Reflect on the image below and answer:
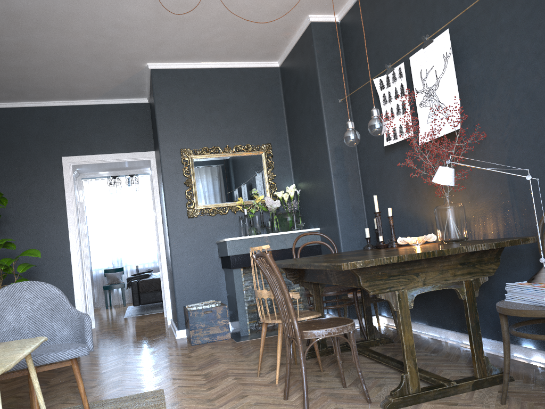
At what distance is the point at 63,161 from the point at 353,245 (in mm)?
3814

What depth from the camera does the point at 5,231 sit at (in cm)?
571

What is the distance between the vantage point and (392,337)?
378cm

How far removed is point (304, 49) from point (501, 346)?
3.32 meters

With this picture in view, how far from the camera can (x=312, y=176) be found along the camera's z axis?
16.2 feet

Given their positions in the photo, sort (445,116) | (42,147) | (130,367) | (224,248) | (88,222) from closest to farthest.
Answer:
(445,116), (130,367), (224,248), (42,147), (88,222)

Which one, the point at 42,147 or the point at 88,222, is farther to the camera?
the point at 88,222

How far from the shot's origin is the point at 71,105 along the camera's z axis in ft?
19.9

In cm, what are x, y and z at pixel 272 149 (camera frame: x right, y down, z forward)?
(0, -73, 550)

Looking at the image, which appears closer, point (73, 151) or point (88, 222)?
point (73, 151)

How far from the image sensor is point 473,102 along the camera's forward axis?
2.96 meters

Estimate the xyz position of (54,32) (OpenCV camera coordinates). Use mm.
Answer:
(-1977, -1627, 4271)

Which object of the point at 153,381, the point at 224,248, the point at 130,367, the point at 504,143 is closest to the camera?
the point at 504,143

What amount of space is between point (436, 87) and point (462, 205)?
2.80ft

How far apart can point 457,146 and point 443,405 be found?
1.57 metres

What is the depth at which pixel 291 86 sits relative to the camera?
209 inches

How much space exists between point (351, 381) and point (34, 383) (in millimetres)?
1669

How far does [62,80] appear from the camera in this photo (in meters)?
5.37

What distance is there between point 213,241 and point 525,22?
361cm

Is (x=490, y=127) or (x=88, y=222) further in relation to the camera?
(x=88, y=222)

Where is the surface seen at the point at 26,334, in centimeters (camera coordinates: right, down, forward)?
(-149, 74, 286)

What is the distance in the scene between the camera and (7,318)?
2813mm

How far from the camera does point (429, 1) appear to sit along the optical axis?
10.8 feet
